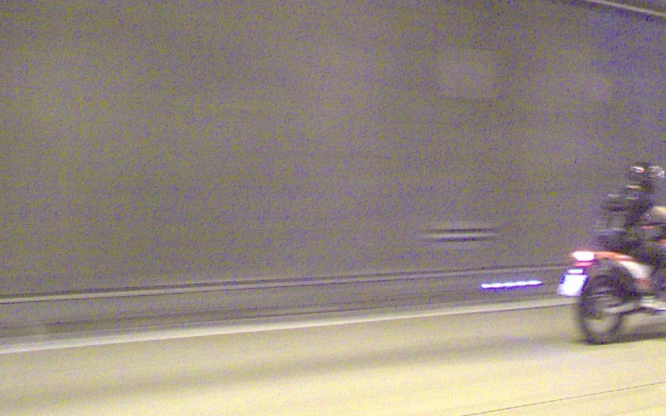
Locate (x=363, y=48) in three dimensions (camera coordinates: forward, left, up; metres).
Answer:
(10.60, -0.42, 2.09)

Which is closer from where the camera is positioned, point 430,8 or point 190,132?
point 190,132

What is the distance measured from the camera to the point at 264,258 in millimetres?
9976

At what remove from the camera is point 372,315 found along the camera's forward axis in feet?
28.9

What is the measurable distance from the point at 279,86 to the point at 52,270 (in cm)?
344

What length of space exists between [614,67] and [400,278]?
18.0ft

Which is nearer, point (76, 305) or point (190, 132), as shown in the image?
point (76, 305)

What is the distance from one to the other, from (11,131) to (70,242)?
1.31 meters

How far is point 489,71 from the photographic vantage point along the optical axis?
11599 millimetres

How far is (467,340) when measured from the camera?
22.7 feet

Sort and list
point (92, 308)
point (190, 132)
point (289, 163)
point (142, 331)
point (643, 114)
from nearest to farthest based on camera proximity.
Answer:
1. point (142, 331)
2. point (92, 308)
3. point (190, 132)
4. point (289, 163)
5. point (643, 114)

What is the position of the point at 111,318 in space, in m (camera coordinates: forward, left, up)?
(8.11, 2.26, -1.08)

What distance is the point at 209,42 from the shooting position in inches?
375

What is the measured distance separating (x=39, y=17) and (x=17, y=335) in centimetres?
329

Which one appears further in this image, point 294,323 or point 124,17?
point 124,17

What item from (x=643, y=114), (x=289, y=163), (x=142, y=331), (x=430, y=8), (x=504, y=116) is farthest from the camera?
(x=643, y=114)

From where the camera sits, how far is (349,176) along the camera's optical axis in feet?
34.6

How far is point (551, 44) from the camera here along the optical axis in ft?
40.0

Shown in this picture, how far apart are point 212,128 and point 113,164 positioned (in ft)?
4.12

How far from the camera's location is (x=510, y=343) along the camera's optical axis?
734cm

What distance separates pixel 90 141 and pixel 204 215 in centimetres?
158

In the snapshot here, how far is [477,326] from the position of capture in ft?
22.4

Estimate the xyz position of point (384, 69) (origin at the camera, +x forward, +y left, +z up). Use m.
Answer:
(10.73, -0.72, 1.83)
